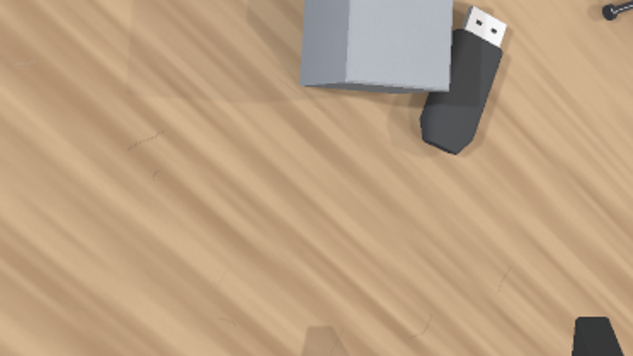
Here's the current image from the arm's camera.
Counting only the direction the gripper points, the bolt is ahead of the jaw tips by 198 millimetres.
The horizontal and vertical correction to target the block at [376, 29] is 18 millimetres right and 6 millimetres up.
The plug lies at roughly 307 millimetres from the camera.
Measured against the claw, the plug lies right.
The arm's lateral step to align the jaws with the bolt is 103 millimetres right.
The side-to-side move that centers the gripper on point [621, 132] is 107 millimetres right.
